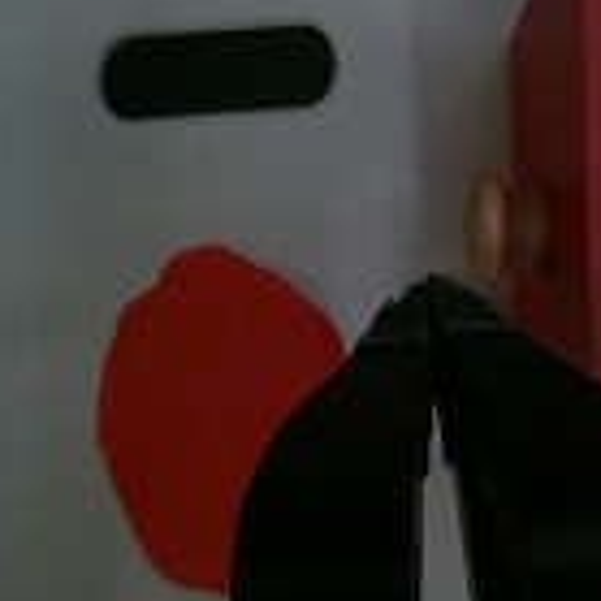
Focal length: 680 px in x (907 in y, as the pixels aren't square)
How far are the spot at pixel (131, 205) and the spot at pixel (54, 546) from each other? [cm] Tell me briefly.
About 8.7 cm apart.
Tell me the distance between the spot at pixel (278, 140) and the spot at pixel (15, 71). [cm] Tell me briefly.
Close to 9.3 cm.
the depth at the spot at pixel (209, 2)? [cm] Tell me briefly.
Close to 23.8 cm.
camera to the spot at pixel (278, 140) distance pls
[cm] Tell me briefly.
Depth: 23.3 cm.
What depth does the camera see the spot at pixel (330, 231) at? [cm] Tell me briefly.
23.0 cm or so.
